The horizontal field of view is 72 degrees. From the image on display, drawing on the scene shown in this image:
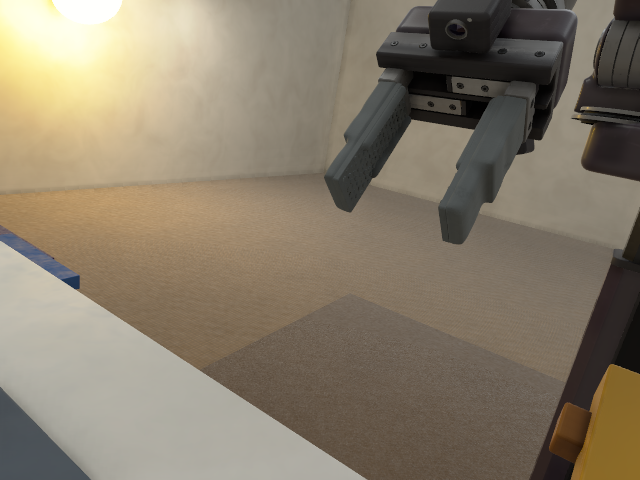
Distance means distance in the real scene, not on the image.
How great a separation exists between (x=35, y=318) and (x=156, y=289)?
2.123m

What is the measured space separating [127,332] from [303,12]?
6235 mm

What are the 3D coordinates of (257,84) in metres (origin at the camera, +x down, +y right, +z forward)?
(-1.939, -0.780, 5.525)

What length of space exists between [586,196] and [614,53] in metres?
5.410

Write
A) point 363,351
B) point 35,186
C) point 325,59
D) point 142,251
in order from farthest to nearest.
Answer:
point 325,59 → point 35,186 → point 142,251 → point 363,351

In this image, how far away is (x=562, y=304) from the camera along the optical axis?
318.0 centimetres

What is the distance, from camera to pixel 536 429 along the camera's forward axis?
1746mm

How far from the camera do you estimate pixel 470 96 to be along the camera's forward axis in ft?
0.809

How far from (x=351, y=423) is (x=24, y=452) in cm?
149.8

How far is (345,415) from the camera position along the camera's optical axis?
1.648 metres

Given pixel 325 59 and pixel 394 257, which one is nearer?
pixel 394 257

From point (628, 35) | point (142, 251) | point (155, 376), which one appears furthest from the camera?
point (142, 251)

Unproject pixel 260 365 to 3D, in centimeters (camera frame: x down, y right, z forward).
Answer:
(52.8, -25.1, 186.5)

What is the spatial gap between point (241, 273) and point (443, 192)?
4217 mm

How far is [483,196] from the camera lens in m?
0.215

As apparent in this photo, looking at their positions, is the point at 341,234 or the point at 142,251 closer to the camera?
the point at 142,251

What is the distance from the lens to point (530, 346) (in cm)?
246.5

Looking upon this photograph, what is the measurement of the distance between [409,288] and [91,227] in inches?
90.15

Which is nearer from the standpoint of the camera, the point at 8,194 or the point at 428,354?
the point at 428,354

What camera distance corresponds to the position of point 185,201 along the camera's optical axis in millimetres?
4252

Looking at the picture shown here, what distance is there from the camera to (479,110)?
0.852 feet

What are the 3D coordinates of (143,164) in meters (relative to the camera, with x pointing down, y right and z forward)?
(-0.774, -1.809, 4.540)

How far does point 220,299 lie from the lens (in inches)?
95.28
